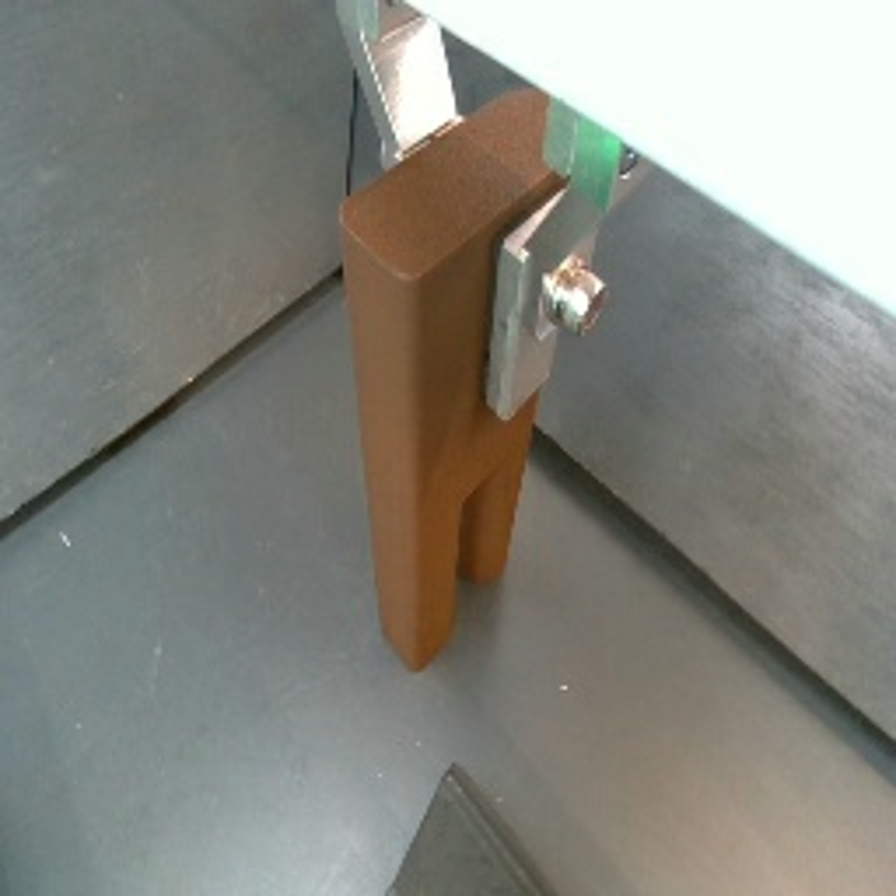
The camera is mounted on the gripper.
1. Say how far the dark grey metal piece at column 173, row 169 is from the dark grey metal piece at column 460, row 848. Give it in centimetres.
27cm
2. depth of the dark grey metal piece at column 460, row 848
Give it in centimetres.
16cm
